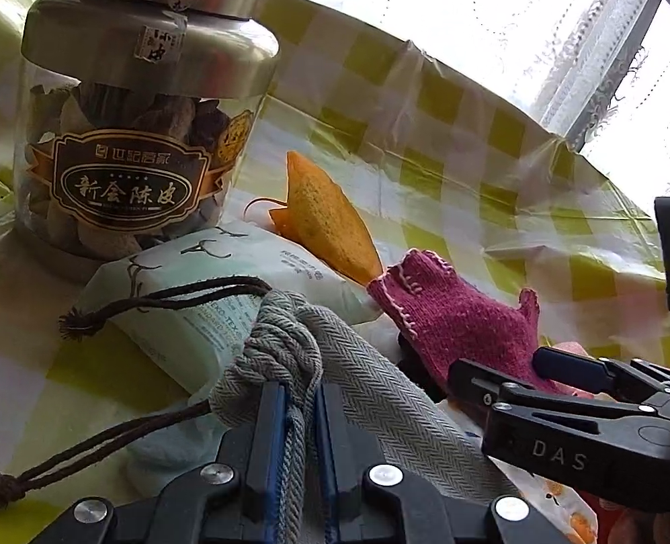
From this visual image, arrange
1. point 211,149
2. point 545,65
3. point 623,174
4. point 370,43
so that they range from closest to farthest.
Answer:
point 211,149, point 370,43, point 545,65, point 623,174

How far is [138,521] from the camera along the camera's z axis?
0.062 metres

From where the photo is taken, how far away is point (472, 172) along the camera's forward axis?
0.508m

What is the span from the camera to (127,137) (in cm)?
15.0

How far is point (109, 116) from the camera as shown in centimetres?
14.2

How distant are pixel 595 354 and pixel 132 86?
1.612 feet

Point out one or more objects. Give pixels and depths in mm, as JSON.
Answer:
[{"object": "grey herringbone drawstring bag", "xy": [370, 412], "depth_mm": 127}, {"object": "glove", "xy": [464, 317], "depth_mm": 227}]

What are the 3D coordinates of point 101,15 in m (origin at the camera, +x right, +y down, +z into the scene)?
(-0.090, -0.104, 0.122)

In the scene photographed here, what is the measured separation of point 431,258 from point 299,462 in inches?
7.02

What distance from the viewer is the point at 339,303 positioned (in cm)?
21.7

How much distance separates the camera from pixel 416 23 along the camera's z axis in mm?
487

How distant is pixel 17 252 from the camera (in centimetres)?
18.6

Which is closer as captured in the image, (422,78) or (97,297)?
(97,297)

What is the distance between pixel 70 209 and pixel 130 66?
76 millimetres

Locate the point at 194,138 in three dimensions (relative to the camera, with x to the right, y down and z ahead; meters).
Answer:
(-0.061, -0.060, 0.169)

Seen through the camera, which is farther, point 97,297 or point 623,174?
point 623,174

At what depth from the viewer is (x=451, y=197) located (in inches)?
19.19

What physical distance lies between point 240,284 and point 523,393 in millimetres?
126
